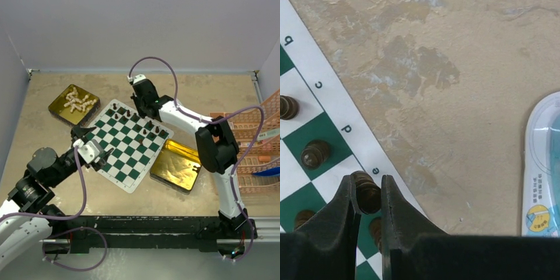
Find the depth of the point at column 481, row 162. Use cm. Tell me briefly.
Maybe 23.6 cm.
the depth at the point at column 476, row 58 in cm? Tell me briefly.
Close to 23.1 cm.
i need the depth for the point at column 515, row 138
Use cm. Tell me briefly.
It's roughly 24.3 cm from the lens.
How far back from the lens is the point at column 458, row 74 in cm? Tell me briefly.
Maybe 22.8 cm.
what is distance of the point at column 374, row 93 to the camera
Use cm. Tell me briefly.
About 21.1 cm from the camera.
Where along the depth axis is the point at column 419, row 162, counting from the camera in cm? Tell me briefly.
Close to 22.3 cm.
